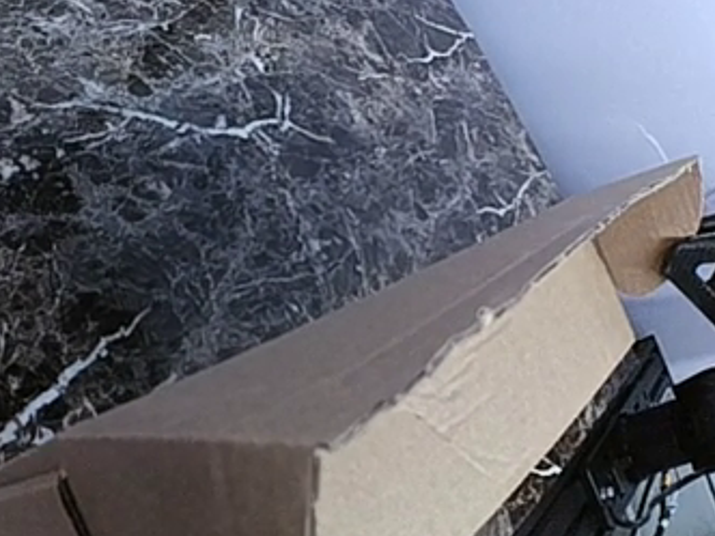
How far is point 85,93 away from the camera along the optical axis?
0.38m

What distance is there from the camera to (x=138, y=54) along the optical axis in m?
0.41

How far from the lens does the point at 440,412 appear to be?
195 mm

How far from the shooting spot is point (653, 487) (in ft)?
2.18

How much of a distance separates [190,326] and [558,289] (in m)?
0.19

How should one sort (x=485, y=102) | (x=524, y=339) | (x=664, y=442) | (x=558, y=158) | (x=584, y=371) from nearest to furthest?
(x=524, y=339) → (x=584, y=371) → (x=664, y=442) → (x=485, y=102) → (x=558, y=158)

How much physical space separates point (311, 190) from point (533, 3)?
0.50 metres

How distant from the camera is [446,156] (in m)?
0.64

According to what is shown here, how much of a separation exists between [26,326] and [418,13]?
555 mm

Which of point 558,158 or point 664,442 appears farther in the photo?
point 558,158

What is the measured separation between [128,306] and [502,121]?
1.722 feet

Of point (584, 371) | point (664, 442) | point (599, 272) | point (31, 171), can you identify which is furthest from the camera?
point (664, 442)

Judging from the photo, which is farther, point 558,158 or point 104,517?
point 558,158

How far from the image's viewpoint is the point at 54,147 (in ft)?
1.14

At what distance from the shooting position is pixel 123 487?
0.10 metres

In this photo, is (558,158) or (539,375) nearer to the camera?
(539,375)

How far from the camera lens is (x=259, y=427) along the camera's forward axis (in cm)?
8.7

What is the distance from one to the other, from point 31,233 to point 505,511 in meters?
0.37

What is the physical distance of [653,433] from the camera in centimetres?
63.1

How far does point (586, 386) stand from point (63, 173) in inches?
10.30

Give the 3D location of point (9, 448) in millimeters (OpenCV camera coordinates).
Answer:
(-141, 77, 274)

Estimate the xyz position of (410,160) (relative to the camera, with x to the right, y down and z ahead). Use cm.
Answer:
(4.3, -8.6, 59.1)

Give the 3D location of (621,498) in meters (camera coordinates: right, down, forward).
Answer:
(0.242, 0.206, 0.620)
